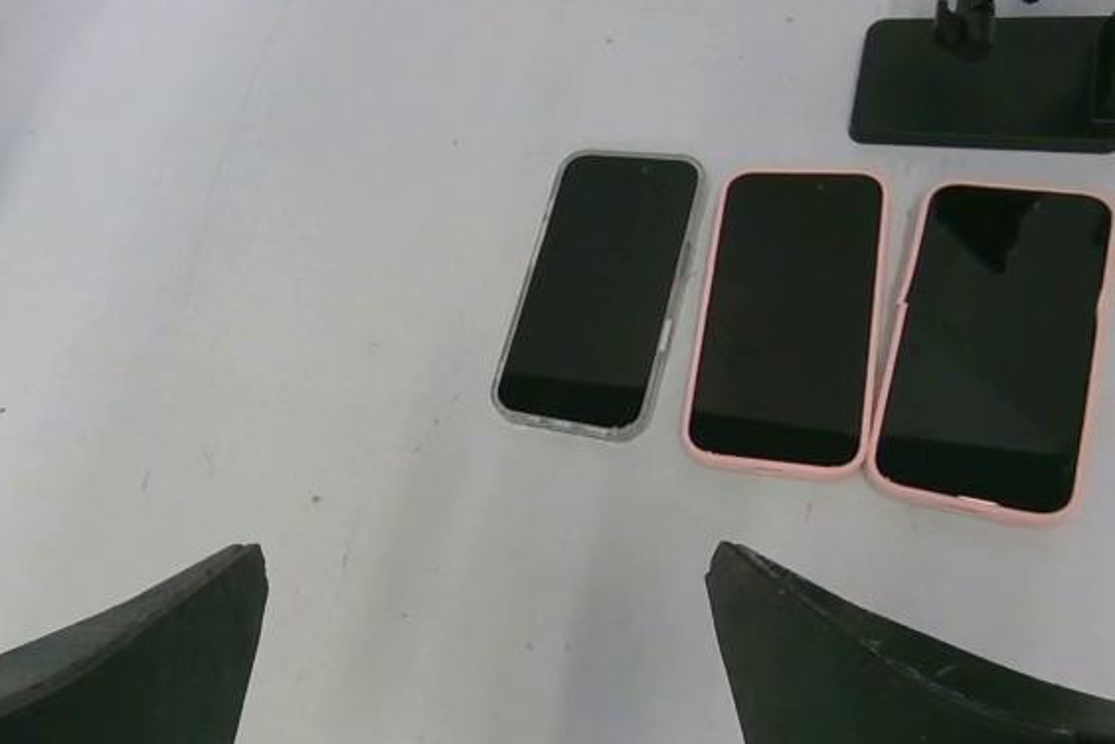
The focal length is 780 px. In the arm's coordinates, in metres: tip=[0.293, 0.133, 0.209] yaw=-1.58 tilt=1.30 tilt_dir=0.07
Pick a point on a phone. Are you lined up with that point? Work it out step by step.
Phone: pixel (586, 349)
Spot straight below the gripper: (615, 687)
Gap right in the picture ≈ -0.002 m
Gap up in the picture ≈ 0.153 m
Picture right, in the arm's axes = (cos(yaw), sin(yaw)) = (cos(-1.58), sin(-1.58)) = (-0.009, -1.000)
Picture up, in the arm's axes = (-sin(yaw), cos(yaw)) = (1.000, -0.009)
Move = gap right × picture right + gap up × picture up = -0.002 × (-0.009, -1.000) + 0.153 × (1.000, -0.009) = (0.153, 0.001) m
Goal = tip + move = (0.293, 0.133) + (0.153, 0.001) = (0.446, 0.134) m
Distance to move = √(0.153² + 0.001²) = 0.153 m
Lined up (within 0.02 m)? 0.153 ≥ 0.02, so no
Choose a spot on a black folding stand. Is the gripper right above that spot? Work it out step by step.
Black folding stand: pixel (963, 76)
Spot straight below the gripper: (615, 687)
Gap right in the picture ≈ 0.185 m
Gap up in the picture ≈ 0.273 m
Picture right, in the arm's axes = (cos(yaw), sin(yaw)) = (cos(-1.58), sin(-1.58)) = (-0.009, -1.000)
Picture up, in the arm's axes = (-sin(yaw), cos(yaw)) = (1.000, -0.009)
Move = gap right × picture right + gap up × picture up = 0.185 × (-0.009, -1.000) + 0.273 × (1.000, -0.009) = (0.271, -0.187) m
Goal = tip + move = (0.293, 0.133) + (0.271, -0.187) = (0.564, -0.054) m
Distance to move = √(0.271² + (-0.187)²) = 0.329 m
Lined up (within 0.02 m)? 0.329 ≥ 0.02, so no
